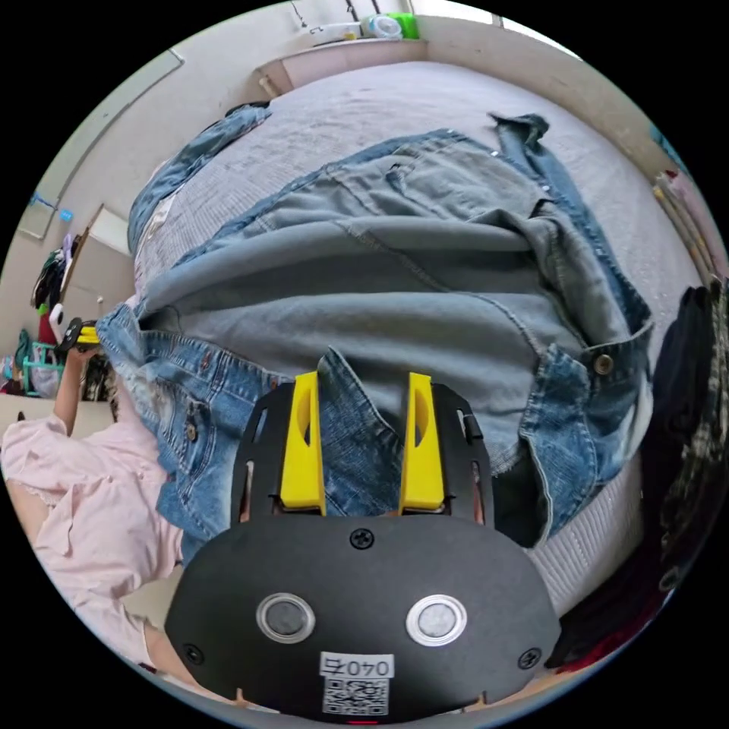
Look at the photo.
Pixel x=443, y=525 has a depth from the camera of 4.6 centimetres.
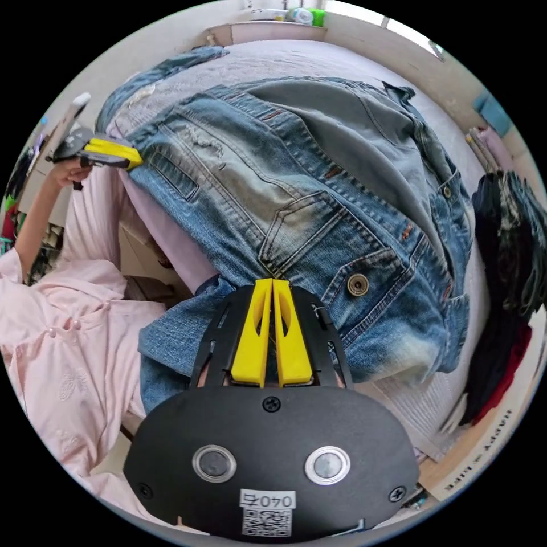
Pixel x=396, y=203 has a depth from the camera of 15.6 centimetres.
